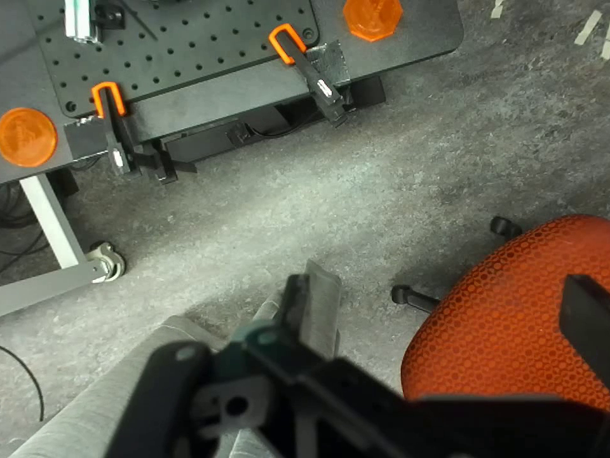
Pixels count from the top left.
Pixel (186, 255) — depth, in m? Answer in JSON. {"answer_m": 1.519}
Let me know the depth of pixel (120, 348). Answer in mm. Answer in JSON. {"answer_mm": 1561}
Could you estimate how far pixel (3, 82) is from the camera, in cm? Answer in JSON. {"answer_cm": 59.7}
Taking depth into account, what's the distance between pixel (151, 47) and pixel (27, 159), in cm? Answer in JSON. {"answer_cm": 20.4}
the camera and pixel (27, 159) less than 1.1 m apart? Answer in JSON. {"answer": true}
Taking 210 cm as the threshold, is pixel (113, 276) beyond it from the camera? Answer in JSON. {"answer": false}
